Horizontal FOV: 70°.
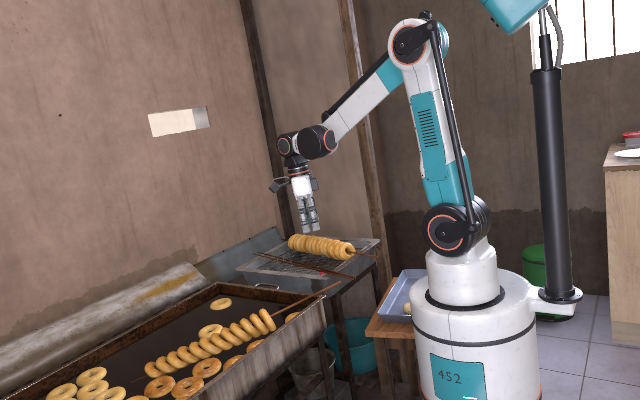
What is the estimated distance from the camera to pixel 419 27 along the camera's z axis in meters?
0.92

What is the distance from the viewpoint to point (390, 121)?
10.290 feet

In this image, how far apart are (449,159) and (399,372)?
150.2 centimetres

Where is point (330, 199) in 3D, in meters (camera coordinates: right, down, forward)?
(0.050, -0.002, 2.149)

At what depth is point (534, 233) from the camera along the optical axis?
9.164ft

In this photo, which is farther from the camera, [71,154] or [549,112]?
[71,154]

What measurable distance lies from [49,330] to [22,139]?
1.904 feet

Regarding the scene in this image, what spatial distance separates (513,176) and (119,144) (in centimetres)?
222.1

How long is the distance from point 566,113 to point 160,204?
2188 mm

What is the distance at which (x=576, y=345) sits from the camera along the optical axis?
224.7 cm

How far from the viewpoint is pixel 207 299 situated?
1.72 meters

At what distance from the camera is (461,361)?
102.0 cm

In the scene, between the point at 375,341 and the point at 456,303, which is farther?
the point at 375,341

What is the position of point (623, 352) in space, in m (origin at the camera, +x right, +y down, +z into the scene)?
(1.424, 0.716, 2.134)

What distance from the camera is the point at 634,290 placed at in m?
2.05

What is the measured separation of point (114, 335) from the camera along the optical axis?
1581 mm

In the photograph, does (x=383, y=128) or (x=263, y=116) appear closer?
(x=263, y=116)

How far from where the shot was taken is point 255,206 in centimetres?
216.1

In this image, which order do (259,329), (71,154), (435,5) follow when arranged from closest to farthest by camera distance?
(259,329) → (71,154) → (435,5)

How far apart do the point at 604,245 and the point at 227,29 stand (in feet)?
7.70

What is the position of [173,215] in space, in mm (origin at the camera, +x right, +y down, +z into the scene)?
(-575, 61, 1786)

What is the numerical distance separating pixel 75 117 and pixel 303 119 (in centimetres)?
96.3

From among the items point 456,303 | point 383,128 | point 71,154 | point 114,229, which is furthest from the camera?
point 383,128
